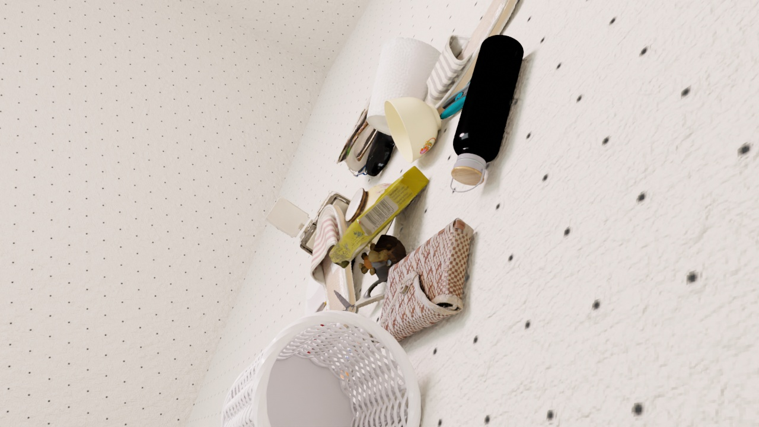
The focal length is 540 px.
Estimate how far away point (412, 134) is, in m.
0.922
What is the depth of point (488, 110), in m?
0.691
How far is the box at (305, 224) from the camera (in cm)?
118.3
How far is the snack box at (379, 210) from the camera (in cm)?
89.0
